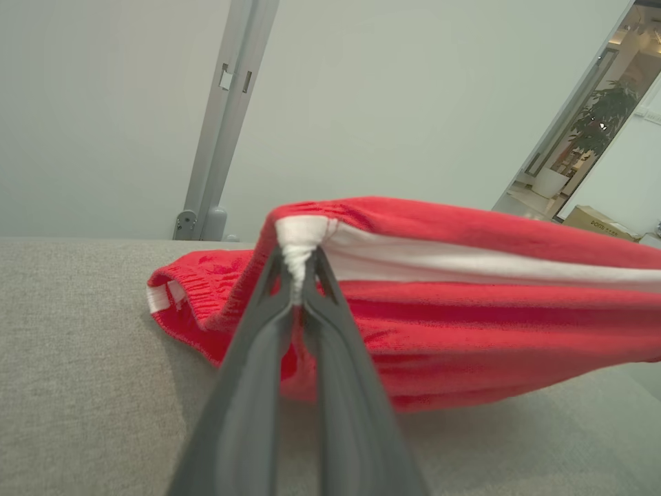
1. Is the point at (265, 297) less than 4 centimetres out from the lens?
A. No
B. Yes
A
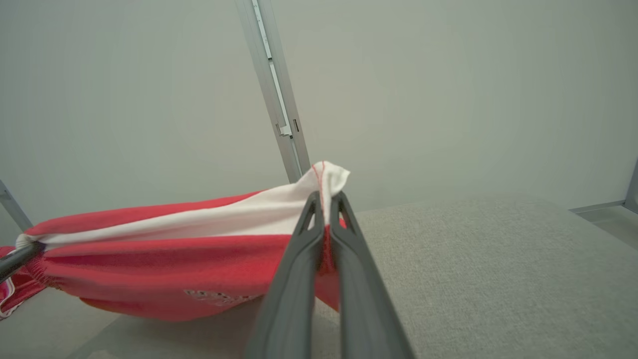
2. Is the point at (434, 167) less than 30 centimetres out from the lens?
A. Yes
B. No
B
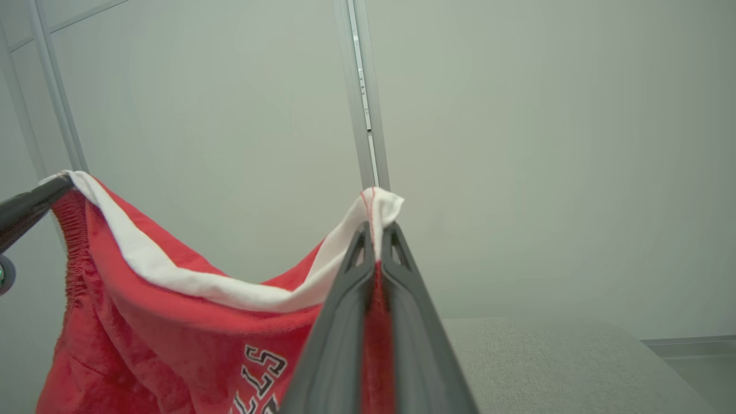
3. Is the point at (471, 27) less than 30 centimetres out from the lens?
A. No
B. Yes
A
